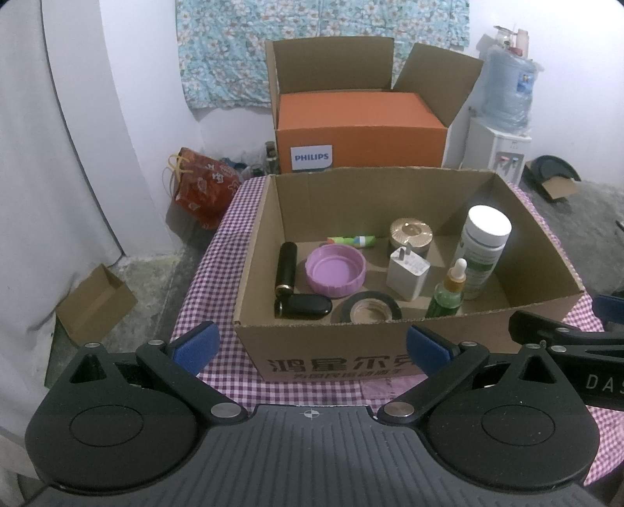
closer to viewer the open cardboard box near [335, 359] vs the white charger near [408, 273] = The open cardboard box.
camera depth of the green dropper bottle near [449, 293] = 249mm.
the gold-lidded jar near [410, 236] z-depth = 335mm.
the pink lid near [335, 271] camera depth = 350mm.
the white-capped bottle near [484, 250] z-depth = 256mm.
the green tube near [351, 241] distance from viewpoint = 378mm.
